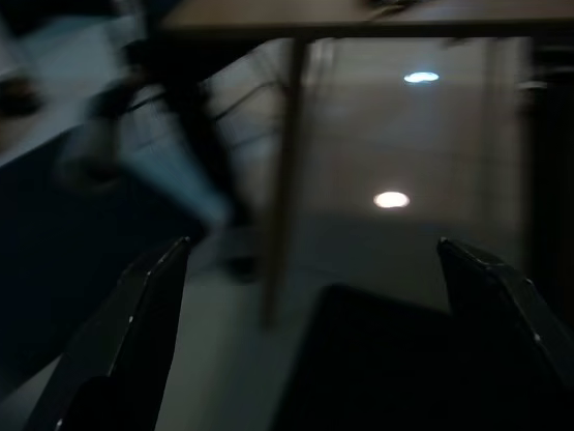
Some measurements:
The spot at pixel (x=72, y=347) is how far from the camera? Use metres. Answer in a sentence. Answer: The spot at pixel (x=72, y=347) lies at roughly 0.070 m from the camera.
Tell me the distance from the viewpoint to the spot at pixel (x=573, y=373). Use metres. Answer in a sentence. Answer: As far as I can tell, the spot at pixel (x=573, y=373) is 0.068 m from the camera.
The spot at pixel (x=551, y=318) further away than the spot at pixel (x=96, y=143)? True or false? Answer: false
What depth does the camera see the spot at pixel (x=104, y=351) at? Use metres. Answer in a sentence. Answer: The distance from the camera to the spot at pixel (x=104, y=351) is 0.068 m.
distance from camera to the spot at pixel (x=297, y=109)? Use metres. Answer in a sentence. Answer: The camera's distance to the spot at pixel (x=297, y=109) comes out to 0.677 m.
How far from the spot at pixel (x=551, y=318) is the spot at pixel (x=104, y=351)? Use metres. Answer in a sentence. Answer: Going straight from the spot at pixel (x=104, y=351) to the spot at pixel (x=551, y=318) covers 0.078 m.
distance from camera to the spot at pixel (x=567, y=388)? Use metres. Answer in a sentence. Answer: From the viewpoint of this photo, the spot at pixel (x=567, y=388) is 0.066 m away.
